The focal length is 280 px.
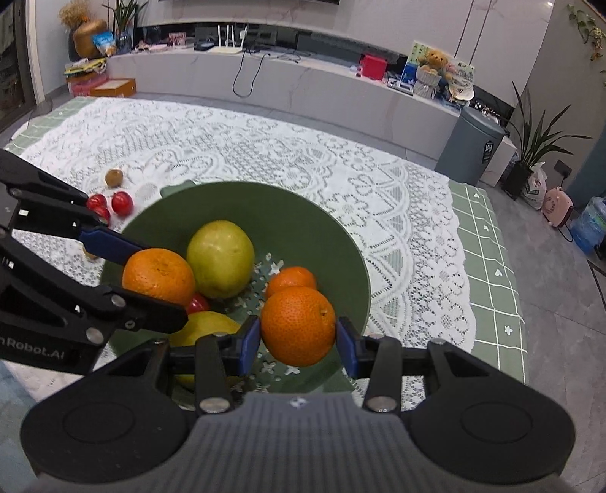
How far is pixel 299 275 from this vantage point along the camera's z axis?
0.789 ft

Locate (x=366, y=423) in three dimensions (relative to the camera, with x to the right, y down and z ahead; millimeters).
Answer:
(12, 34, 46)

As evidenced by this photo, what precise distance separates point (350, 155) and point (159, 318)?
1.427 ft

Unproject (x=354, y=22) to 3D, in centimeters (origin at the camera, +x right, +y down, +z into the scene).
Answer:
(29.9, -128.7, 124.2)

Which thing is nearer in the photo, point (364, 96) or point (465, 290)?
point (465, 290)

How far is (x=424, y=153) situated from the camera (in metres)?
1.462

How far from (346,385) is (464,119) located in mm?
1410

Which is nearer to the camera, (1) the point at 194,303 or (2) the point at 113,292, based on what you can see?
(2) the point at 113,292

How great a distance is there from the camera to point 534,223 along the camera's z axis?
1.327 meters

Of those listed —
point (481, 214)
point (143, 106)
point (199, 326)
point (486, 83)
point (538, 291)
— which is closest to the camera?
point (199, 326)

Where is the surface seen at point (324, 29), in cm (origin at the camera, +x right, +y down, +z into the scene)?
(13.1, -127.7, 132.2)

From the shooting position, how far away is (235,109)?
1.478 metres

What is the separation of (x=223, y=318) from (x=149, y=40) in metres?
2.418

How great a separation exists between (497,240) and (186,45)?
81.09 inches

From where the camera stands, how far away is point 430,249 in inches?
14.17

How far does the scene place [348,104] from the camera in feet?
4.590

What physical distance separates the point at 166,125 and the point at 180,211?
351 mm

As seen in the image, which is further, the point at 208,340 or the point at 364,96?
the point at 364,96

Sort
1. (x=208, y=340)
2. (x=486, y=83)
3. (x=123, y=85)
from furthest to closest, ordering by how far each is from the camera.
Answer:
(x=123, y=85), (x=486, y=83), (x=208, y=340)

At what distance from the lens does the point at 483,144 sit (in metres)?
1.086

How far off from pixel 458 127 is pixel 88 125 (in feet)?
4.824

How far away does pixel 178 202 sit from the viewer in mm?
236

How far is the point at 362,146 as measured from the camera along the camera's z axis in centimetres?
51.5
